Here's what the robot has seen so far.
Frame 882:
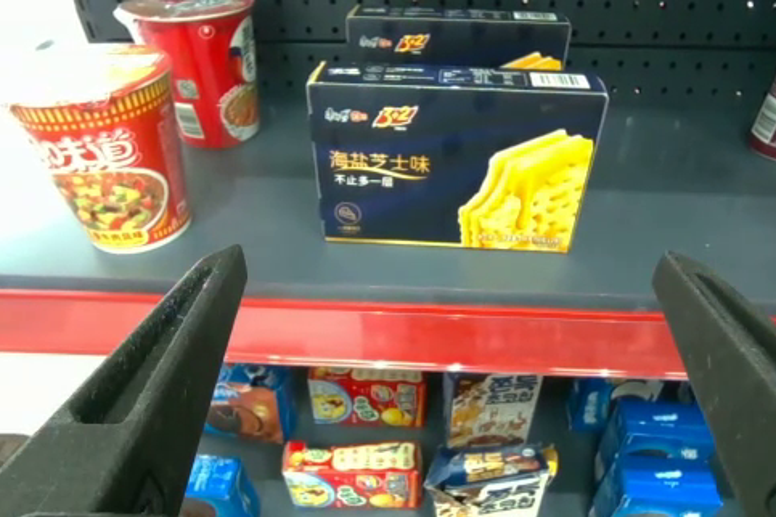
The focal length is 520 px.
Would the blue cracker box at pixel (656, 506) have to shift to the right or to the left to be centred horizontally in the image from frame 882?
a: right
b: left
b

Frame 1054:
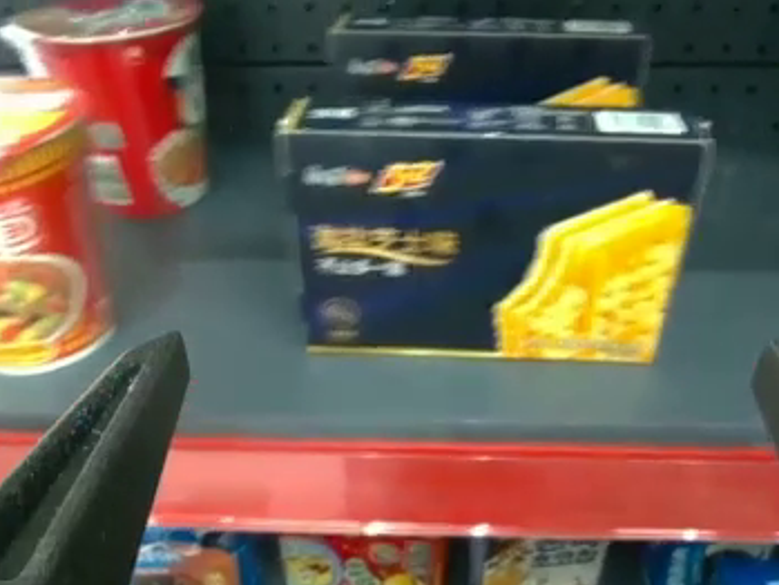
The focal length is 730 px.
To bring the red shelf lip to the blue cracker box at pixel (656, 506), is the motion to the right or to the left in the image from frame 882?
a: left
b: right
b

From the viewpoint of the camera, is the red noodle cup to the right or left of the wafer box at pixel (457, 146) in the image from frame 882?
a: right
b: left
b

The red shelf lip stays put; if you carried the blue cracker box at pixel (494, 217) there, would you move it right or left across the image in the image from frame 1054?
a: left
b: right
a

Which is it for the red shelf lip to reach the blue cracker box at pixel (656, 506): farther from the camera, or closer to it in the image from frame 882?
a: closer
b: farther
b

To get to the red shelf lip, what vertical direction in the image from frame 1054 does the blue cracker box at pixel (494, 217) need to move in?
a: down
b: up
a

